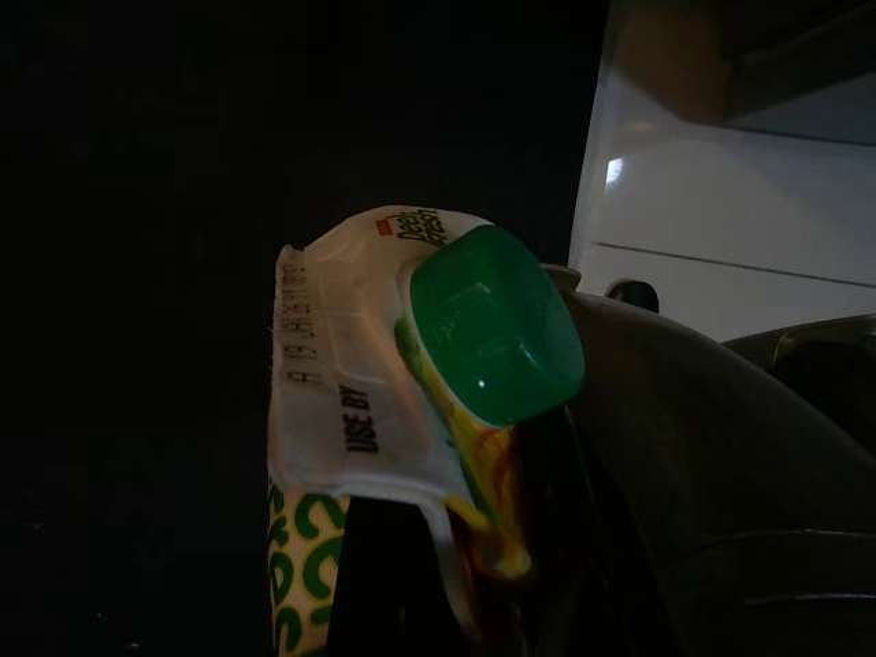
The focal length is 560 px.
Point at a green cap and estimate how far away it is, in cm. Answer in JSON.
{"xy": [492, 329], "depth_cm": 6.5}
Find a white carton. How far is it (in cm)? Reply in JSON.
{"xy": [351, 411], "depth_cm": 6.5}
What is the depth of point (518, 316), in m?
0.065
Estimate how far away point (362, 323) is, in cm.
7.5
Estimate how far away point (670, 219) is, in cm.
59.0
